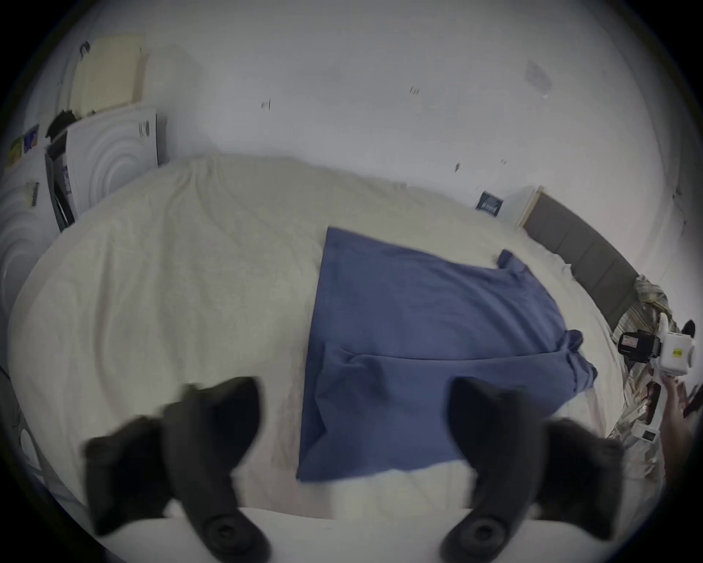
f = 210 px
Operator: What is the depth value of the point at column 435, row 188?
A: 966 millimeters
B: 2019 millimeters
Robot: A: 966 millimeters
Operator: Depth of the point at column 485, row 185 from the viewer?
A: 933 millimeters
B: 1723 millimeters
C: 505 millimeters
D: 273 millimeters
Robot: A: 933 millimeters
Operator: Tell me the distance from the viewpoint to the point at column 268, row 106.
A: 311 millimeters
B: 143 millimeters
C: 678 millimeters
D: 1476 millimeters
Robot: C: 678 millimeters
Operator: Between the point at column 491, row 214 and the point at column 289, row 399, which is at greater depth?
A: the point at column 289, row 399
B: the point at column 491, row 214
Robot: B: the point at column 491, row 214
